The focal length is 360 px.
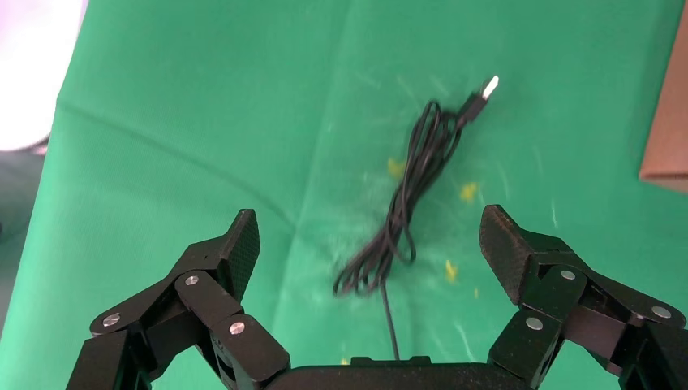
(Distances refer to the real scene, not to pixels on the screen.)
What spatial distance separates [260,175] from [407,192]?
99 mm

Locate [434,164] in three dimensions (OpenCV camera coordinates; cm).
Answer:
(6.1, -2.4, 24.4)

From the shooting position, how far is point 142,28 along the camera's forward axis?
21.6 cm

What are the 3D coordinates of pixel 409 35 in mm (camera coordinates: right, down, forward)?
(43, -113, 243)

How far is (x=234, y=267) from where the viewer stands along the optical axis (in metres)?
0.12

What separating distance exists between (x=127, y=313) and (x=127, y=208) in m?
0.16

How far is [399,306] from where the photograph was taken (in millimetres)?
253

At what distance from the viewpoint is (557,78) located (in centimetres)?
26.2

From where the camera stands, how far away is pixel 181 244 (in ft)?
0.74

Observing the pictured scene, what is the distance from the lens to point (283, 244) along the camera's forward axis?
9.31 inches

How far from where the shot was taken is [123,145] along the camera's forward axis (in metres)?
0.22

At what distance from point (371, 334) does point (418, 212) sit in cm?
9.2

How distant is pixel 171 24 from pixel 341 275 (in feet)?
0.64

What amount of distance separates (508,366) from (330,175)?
18.1 centimetres

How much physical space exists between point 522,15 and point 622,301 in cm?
23.5

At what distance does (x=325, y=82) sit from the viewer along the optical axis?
23.5cm

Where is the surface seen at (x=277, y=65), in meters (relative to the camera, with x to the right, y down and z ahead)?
(-0.045, -0.087, 0.230)

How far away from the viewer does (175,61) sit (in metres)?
0.22
